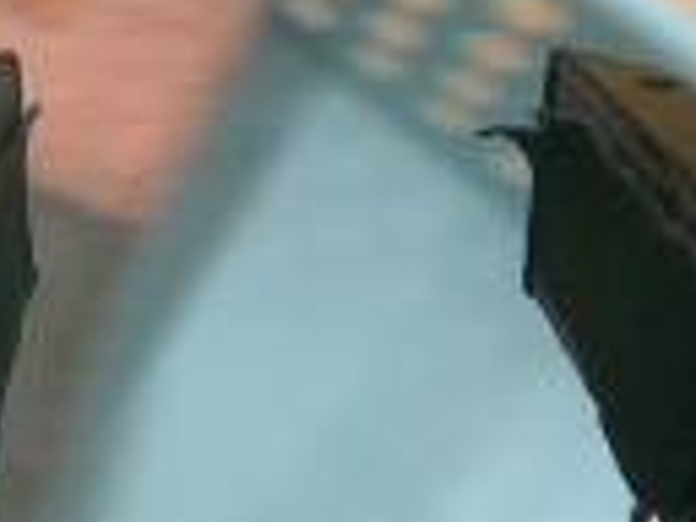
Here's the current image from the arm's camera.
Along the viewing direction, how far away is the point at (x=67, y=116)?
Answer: 20.8 centimetres
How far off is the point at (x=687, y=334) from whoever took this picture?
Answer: 8.7 centimetres
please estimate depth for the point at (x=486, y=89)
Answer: 18.9 centimetres
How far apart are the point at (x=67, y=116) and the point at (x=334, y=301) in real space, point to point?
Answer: 5.9 centimetres
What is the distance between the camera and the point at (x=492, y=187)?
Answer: 22.3 centimetres
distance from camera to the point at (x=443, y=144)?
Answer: 21.9 centimetres
